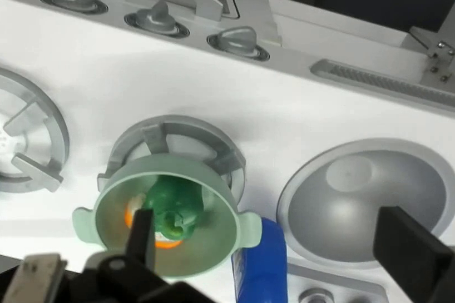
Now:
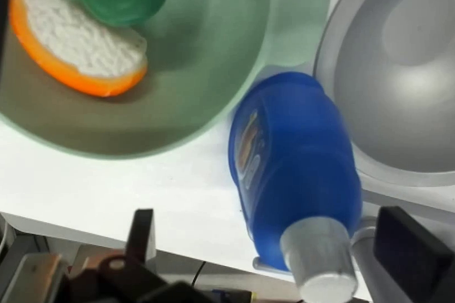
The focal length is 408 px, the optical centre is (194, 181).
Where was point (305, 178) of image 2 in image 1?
[265, 285]
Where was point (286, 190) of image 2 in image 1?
[256, 292]
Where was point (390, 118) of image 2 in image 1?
[328, 232]
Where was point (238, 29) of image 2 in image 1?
[232, 220]
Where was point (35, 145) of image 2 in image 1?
hidden
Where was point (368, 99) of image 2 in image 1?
[313, 223]
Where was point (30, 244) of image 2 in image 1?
hidden
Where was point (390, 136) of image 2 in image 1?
[329, 242]
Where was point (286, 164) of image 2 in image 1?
[257, 277]
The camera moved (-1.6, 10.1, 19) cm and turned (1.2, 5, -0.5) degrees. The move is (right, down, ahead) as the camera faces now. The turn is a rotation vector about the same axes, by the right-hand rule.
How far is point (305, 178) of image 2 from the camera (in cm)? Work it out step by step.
Same point in image 1: (265, 285)
Lens distortion: small
With the camera's turn undone = (265, 285) rotated by (-1.2, -5, 0.5) degrees = (228, 293)
Shift in y = 293 - 178 = 115 px
Pixels from centre = 293 - 181 = 112 px
Depth = (focal length · move down - pixels from centre · move ahead) / shift = (408 · 10.1 - 112 · 19) / 115 = (4120.8 - 2128) / 115 = 1992.8 / 115 = 17.3 cm
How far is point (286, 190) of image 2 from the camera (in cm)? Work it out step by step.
Same point in image 1: (256, 292)
Lens distortion: small
With the camera's turn undone = (256, 292) rotated by (-1.2, -5, 0.5) degrees = (219, 301)
Shift in y = 301 - 190 = 111 px
Pixels from centre = 301 - 181 = 120 px
Depth = (focal length · move down - pixels from centre · move ahead) / shift = (408 · 10.1 - 120 · 19) / 111 = (4120.8 - 2280) / 111 = 1840.8 / 111 = 16.6 cm
